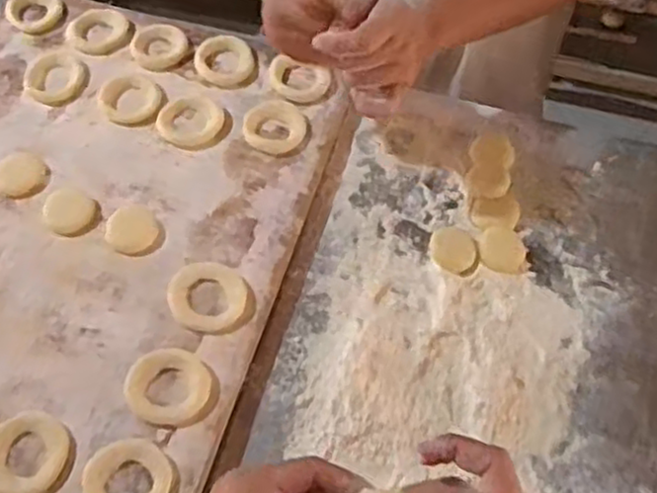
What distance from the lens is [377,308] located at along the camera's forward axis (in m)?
0.670

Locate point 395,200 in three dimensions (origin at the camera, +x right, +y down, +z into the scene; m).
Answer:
(0.067, -0.049, 0.736)

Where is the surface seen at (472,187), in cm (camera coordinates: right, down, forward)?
(14.3, -6.1, 73.0)

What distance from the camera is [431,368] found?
64.4 cm

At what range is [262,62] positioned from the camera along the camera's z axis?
2.546 ft

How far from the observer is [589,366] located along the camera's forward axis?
0.654 metres

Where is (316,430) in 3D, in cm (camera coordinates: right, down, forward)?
(-1.1, 15.1, 61.6)

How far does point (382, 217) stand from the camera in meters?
0.726

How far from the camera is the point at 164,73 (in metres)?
0.771

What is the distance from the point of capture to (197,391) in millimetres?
604

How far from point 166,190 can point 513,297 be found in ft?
1.127

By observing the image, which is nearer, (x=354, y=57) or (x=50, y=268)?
(x=354, y=57)

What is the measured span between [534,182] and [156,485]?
45.6cm

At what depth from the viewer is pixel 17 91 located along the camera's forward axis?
2.491 ft

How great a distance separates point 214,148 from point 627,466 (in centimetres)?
46.7

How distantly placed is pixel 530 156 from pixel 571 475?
11.97 inches

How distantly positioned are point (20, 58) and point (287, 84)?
300mm

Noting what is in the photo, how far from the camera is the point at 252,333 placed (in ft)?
2.095

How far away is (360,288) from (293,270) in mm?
64
